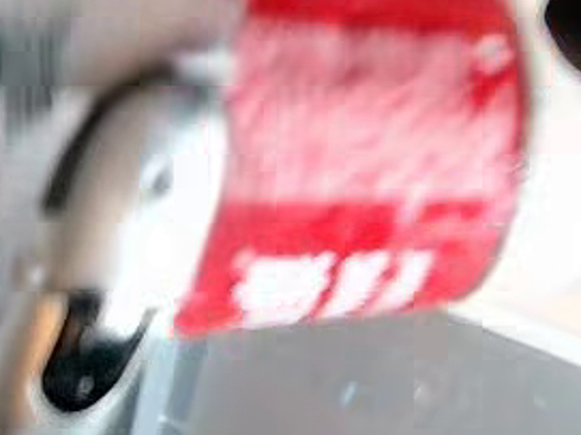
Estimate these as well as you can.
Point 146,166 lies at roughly 85 mm from the camera.
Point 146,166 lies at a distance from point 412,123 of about 37 mm.
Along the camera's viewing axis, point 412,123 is 94 mm out.
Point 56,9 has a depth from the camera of 104 mm.
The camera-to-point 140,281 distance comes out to 95 mm.
